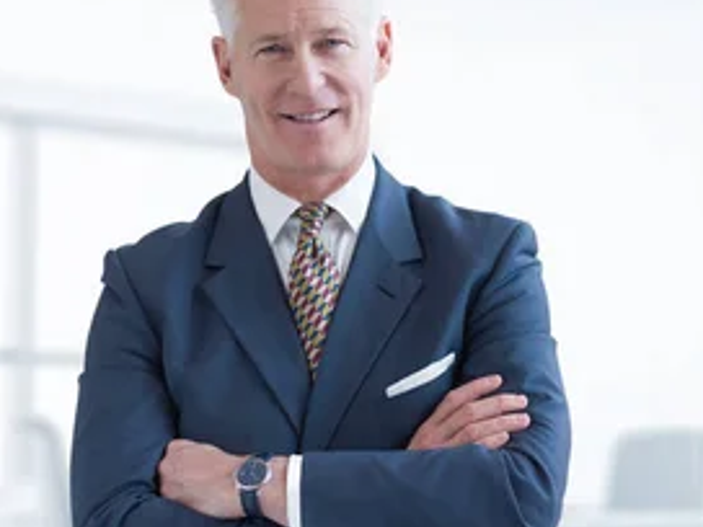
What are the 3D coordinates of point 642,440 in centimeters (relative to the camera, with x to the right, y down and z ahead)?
(102, 62, 580)

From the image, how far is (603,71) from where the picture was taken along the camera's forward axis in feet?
19.6

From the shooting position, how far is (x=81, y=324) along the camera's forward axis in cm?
617

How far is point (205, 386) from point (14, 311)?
194 inches

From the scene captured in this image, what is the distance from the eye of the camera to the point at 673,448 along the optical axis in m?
5.84

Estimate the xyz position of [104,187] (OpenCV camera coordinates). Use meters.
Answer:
(-0.91, -0.28, 6.09)

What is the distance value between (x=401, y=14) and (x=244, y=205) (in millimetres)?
4467

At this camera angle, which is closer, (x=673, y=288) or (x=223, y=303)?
(x=223, y=303)

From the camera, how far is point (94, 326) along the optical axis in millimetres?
1527

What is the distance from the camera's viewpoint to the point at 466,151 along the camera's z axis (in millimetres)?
5718

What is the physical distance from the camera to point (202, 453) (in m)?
1.42

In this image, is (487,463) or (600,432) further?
(600,432)

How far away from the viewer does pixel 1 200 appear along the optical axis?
20.2 feet

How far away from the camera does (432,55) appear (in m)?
5.79

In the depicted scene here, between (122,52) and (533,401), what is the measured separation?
475 centimetres

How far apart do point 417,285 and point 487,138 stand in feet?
14.3

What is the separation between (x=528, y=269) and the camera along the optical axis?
1.51m

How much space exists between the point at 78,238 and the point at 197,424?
15.4 ft

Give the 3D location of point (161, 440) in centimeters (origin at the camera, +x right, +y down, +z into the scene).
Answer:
(-17, 16, 147)

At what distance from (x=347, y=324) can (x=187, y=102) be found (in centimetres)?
461
